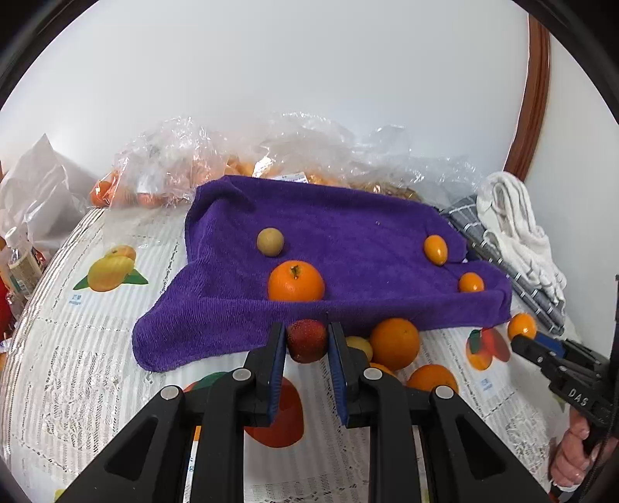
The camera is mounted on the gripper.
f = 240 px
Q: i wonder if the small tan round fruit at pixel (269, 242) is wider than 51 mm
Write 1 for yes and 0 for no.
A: 0
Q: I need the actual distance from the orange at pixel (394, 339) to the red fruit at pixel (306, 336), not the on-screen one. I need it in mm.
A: 76 mm
